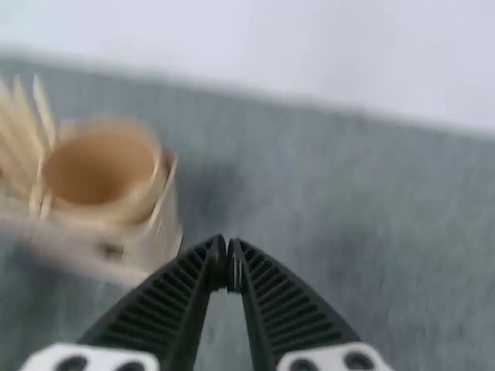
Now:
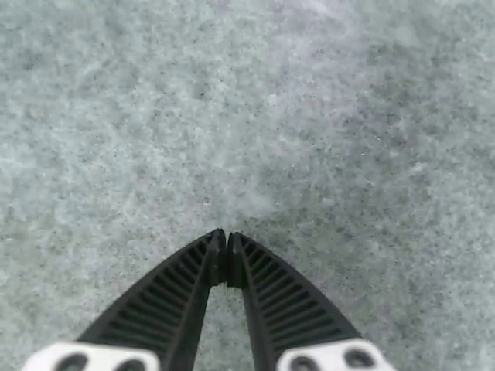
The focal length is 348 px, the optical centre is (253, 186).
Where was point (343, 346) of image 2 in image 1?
on the gripper
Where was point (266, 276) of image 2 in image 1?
on the gripper
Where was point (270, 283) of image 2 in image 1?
on the gripper
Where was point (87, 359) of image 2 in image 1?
on the gripper
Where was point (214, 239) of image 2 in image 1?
on the gripper
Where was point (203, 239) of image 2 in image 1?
on the gripper
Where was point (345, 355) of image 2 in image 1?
on the gripper
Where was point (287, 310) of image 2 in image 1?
on the gripper
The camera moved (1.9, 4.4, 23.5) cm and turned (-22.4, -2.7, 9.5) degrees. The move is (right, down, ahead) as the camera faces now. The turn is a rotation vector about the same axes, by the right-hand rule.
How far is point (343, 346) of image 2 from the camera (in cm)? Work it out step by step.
Same point in image 1: it moves with the camera, so can't triangulate
Depth ≈ 7.5 cm
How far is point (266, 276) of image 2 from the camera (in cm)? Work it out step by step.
Same point in image 1: it moves with the camera, so can't triangulate
Depth ≈ 10.8 cm
